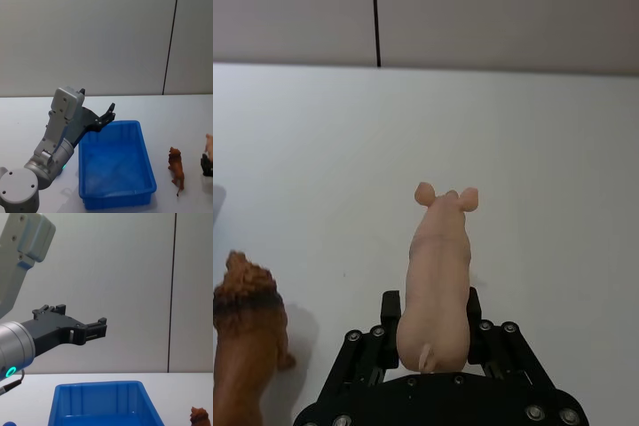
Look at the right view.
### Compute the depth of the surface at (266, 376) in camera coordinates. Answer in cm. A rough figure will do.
Approx. 17 cm.

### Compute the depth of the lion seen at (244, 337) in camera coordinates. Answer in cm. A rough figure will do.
Approx. 16 cm.

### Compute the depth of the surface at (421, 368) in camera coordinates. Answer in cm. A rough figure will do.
Approx. 13 cm.

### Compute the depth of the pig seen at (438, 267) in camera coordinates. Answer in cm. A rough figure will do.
Approx. 15 cm.

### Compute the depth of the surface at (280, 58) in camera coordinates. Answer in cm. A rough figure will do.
Approx. 44 cm.

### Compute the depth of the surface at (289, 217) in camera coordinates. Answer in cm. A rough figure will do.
Approx. 28 cm.

